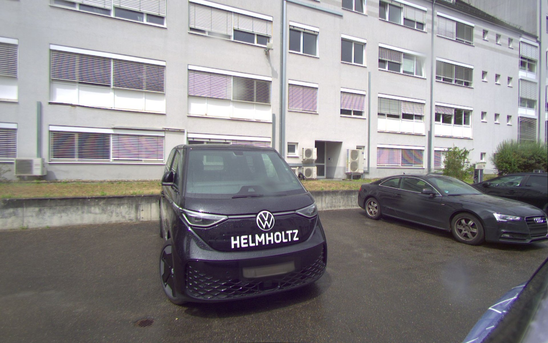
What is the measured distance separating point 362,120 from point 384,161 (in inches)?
117

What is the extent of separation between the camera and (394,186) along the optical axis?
779 centimetres

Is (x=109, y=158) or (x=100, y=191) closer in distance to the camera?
(x=100, y=191)

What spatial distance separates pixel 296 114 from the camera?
15.4 meters

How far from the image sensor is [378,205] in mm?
8302

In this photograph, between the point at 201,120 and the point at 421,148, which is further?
the point at 421,148

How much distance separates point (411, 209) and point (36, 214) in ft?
29.7

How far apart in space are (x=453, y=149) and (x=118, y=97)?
1895 cm

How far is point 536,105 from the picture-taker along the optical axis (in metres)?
24.9

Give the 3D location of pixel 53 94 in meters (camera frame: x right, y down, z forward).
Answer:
(-8.66, -2.85, 11.32)

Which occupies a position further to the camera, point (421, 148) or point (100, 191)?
point (421, 148)

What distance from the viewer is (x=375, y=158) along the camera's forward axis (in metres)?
17.6

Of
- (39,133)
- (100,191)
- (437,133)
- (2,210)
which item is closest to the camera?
(2,210)

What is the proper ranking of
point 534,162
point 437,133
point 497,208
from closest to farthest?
point 497,208, point 534,162, point 437,133

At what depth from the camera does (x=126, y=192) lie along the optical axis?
803 cm

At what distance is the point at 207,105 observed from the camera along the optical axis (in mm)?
13706

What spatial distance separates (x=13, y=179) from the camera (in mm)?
10711

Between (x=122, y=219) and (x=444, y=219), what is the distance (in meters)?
7.76

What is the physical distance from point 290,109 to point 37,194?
11.3 metres

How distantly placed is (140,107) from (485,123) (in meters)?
24.2

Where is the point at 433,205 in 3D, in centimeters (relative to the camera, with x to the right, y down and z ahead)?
(381, 83, 663)

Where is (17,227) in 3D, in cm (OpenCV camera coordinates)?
(-575, 130, 644)

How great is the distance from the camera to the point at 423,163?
19.4 metres
